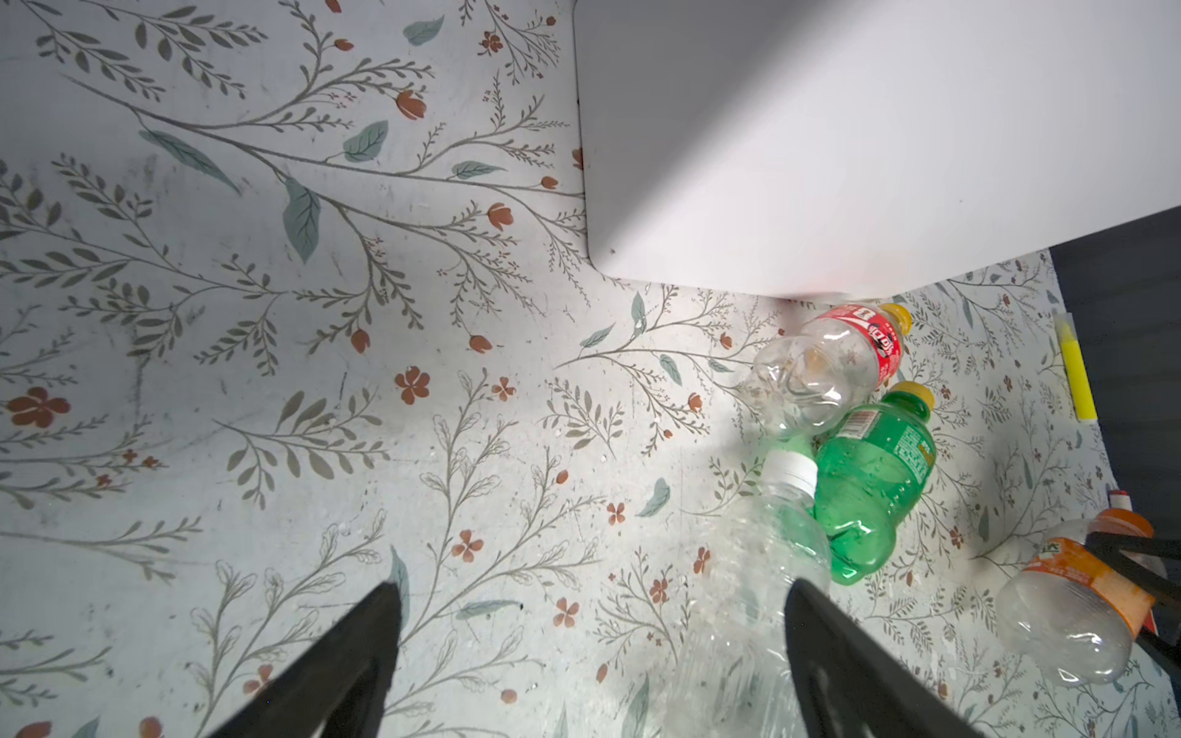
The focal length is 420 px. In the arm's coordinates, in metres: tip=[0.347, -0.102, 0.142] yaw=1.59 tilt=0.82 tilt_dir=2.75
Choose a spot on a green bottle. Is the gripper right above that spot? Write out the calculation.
Green bottle: at (874, 486)
Spot straight below the gripper: (485, 546)
Gap right in the picture ≈ 0.221 m
Gap up in the picture ≈ 0.024 m
Picture right, in the arm's axes = (cos(yaw), sin(yaw)) = (cos(1.59), sin(1.59)) = (-0.019, 1.000)
Picture up, in the arm's axes = (-sin(yaw), cos(yaw)) = (-1.000, -0.019)
Move = gap right × picture right + gap up × picture up = 0.221 × (-0.019, 1.000) + 0.024 × (-1.000, -0.019) = (-0.028, 0.221) m
Target = tip + move = (0.347, -0.102) + (-0.028, 0.221) = (0.319, 0.119) m
Distance to move = √((-0.028)² + 0.221²) = 0.223 m
Lined up (within 0.02 m)? 0.223 ≥ 0.02, so no
